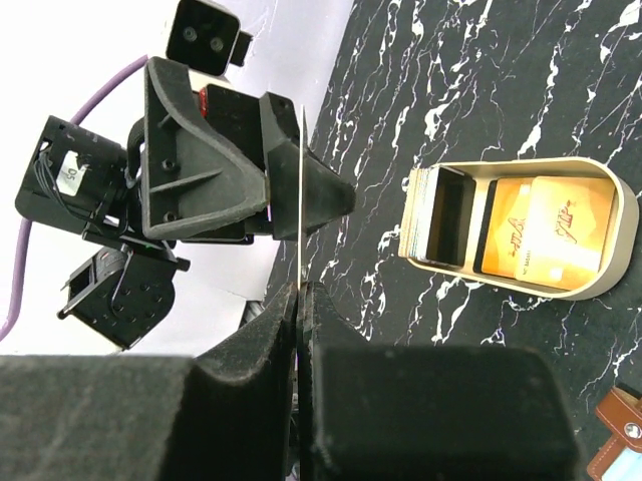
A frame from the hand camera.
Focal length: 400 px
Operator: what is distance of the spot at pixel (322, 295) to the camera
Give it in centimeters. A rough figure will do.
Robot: 13 cm
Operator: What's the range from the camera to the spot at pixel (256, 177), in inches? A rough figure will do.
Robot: 7 in
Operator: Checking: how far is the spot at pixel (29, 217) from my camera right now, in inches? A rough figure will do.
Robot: 10 in
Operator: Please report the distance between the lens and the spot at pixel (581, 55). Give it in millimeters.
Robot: 326 mm
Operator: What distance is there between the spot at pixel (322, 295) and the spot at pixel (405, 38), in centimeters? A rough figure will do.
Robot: 49 cm
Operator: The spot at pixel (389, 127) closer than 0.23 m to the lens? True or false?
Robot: false
